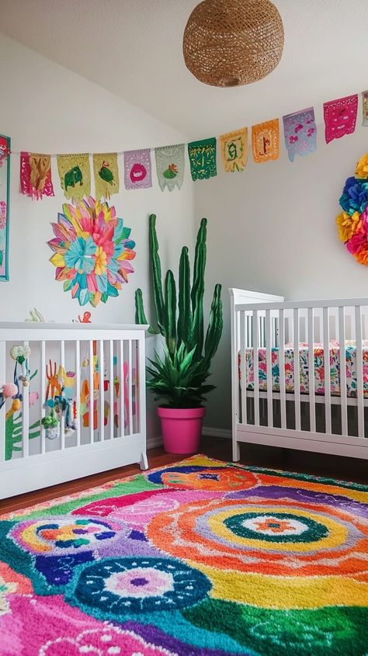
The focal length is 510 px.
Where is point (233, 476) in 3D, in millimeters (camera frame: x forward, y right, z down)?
(2293, 221, 665)

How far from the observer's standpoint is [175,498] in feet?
6.36

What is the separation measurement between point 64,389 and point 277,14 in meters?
1.68

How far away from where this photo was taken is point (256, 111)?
3.02m

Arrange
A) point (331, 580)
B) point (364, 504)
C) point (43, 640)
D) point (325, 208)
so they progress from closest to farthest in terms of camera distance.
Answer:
point (43, 640) < point (331, 580) < point (364, 504) < point (325, 208)

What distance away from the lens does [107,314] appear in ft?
9.35

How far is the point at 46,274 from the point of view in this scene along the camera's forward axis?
2.51 m

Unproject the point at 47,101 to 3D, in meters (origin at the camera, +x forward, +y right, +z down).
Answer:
(2.56, -0.68, -1.14)

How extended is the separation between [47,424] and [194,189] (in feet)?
7.01

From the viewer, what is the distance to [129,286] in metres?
3.00

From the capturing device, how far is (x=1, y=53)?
7.73 ft

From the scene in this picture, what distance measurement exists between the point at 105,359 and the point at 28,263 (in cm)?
62

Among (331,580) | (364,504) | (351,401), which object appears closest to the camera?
(331,580)

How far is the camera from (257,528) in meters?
1.62

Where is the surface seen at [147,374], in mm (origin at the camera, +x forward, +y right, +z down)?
(3105, -219, 283)

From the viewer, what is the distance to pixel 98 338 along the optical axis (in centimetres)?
230

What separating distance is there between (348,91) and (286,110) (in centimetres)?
37

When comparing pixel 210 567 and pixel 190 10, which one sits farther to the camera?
pixel 190 10

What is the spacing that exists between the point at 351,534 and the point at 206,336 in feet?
5.36

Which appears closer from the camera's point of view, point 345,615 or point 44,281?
point 345,615

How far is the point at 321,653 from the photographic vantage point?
96 centimetres

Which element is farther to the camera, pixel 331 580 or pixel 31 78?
pixel 31 78

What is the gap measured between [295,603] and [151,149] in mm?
2042
